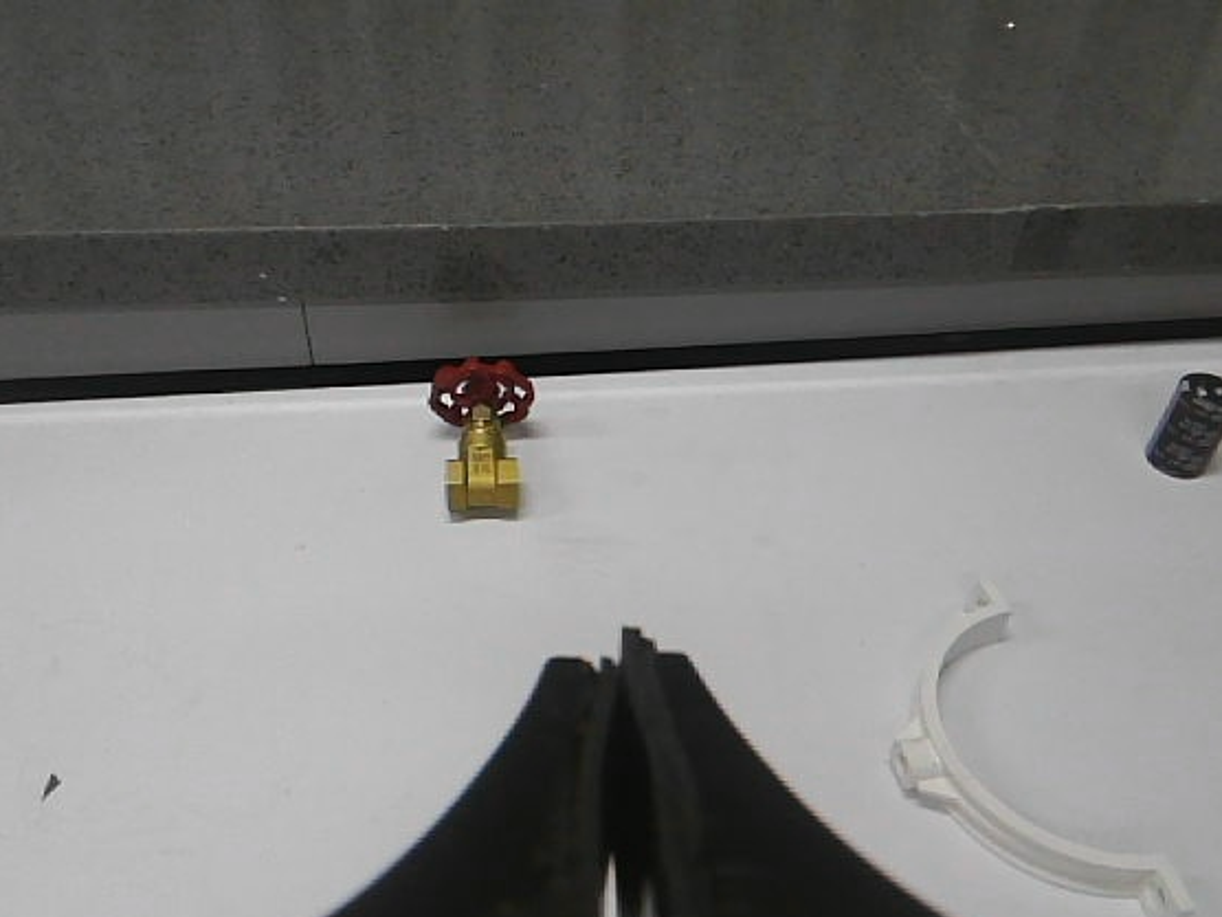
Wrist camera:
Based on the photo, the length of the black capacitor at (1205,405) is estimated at 2.0 inches.
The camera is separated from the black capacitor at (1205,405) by 20.2 inches.
